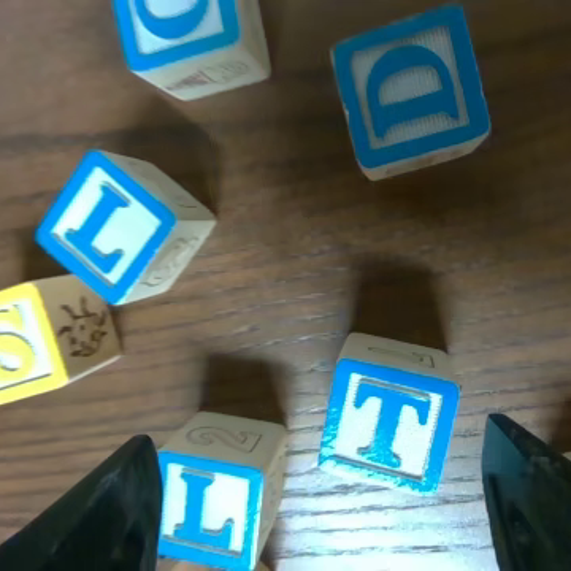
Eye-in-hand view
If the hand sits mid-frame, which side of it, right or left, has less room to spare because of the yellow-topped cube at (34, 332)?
Left.
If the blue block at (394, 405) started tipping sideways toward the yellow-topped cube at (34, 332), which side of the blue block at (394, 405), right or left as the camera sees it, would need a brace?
Left.
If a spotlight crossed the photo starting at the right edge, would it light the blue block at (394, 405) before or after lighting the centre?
Before.
